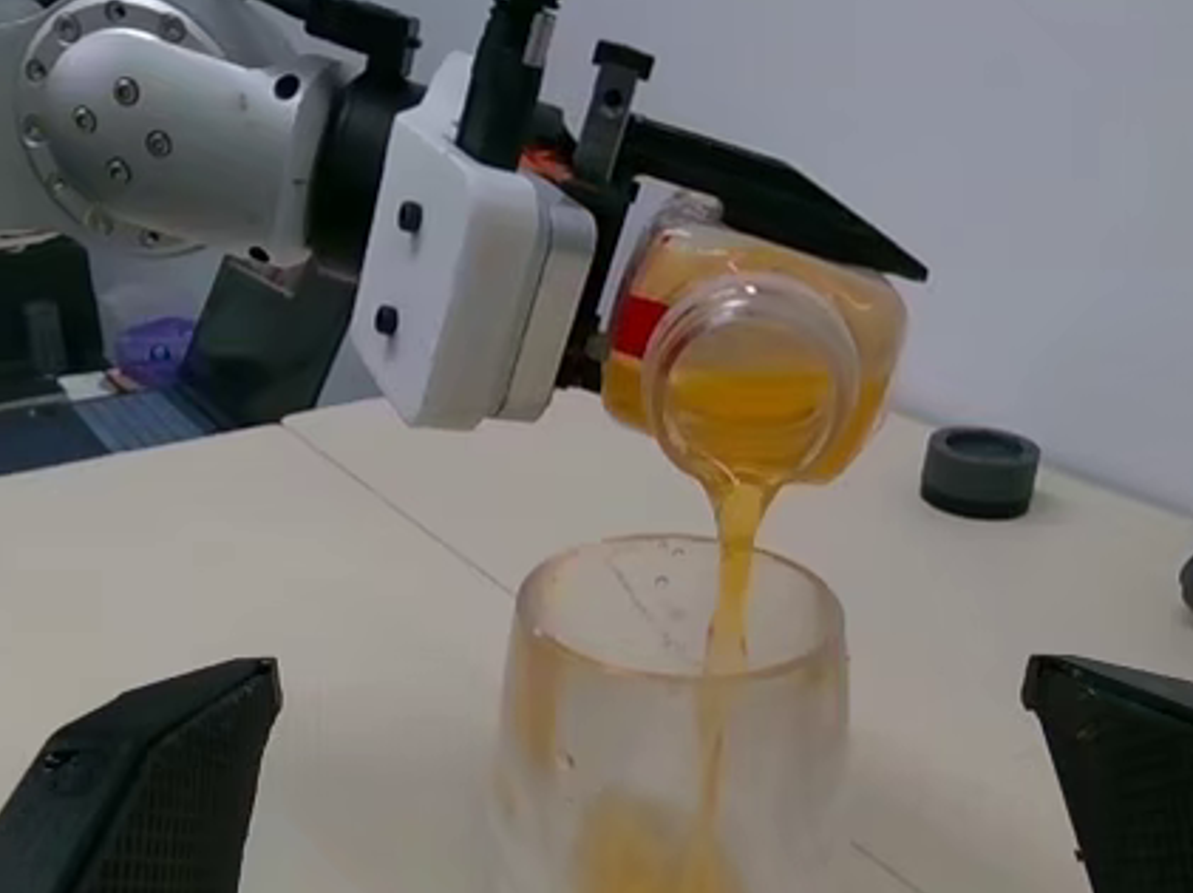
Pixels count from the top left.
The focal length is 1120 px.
Question: Suppose the planner mirrors the frame horizontally. Which side, right or left, holds the small dark round cap at (981, 472)?
Answer: left

Question: Reading the image from its left edge, does the small dark round cap at (981, 472) come later than the bottle at (755, 347)?
Answer: yes

Question: If the bottle at (755, 347) and the small dark round cap at (981, 472) swapped places, would the bottle at (755, 347) end up closer to the camera than it is now?
Answer: no

